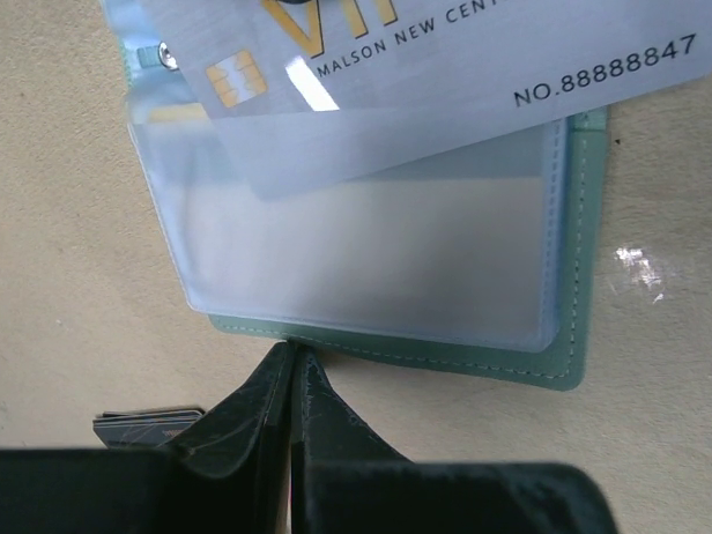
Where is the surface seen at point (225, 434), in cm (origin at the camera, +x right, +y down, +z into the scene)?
(-2.1, 2.7, 7.8)

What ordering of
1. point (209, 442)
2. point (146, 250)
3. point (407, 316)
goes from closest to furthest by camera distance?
point (209, 442), point (407, 316), point (146, 250)

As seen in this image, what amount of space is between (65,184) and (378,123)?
0.114 meters

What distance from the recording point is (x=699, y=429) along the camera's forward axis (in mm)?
112

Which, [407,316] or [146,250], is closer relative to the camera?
[407,316]

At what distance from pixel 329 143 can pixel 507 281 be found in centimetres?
4.5

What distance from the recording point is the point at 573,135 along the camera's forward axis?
88 millimetres

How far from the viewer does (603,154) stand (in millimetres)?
89

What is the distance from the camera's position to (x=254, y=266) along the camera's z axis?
125 mm

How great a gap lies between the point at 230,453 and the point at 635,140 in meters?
0.084

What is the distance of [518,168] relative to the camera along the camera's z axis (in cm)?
9.2

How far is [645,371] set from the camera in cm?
11.0

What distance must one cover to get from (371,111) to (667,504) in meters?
0.119

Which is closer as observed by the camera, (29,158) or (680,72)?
(680,72)

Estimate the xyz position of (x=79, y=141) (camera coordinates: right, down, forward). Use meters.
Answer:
(-0.082, -0.037, 0.141)

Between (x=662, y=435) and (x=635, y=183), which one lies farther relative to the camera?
(x=662, y=435)

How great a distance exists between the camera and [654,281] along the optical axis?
0.326ft

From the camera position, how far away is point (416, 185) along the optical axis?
0.099 meters

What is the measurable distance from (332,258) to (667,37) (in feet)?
0.236

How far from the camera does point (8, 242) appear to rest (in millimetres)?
184

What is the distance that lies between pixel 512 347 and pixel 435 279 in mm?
22

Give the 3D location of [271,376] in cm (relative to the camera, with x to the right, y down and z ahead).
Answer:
(-1.9, 2.4, 10.9)

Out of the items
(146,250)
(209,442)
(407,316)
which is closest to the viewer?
(209,442)
